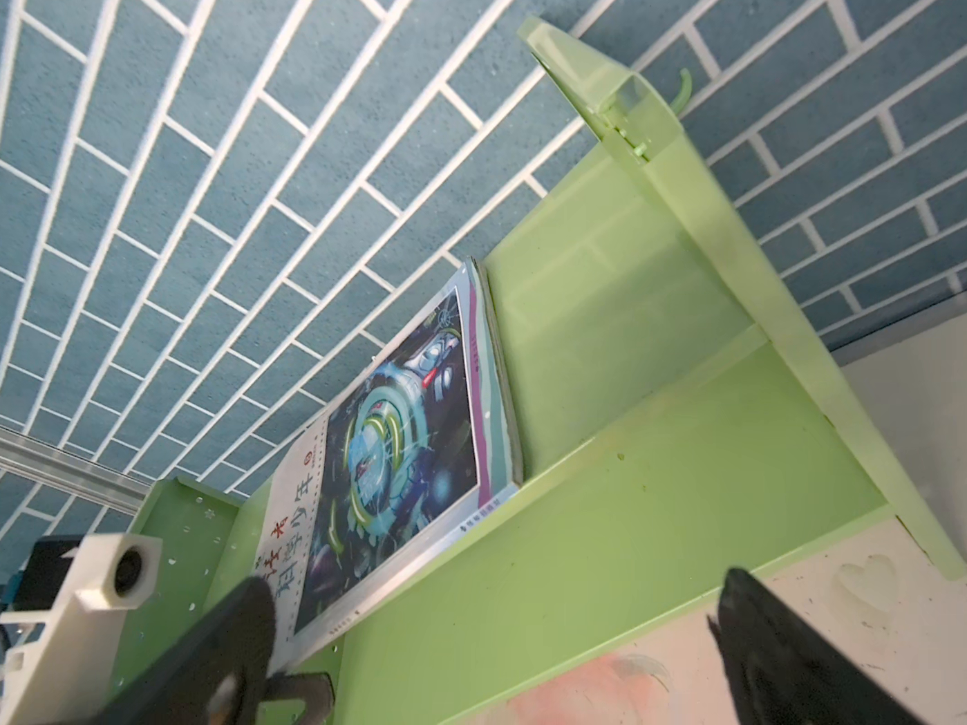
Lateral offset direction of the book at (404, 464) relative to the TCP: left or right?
Hmm, left.
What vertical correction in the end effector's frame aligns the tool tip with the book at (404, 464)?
Shift 9.9 cm down.
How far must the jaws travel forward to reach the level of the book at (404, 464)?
The book at (404, 464): 14.4 cm.
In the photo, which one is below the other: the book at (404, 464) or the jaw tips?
In the photo, the jaw tips are below the book at (404, 464).
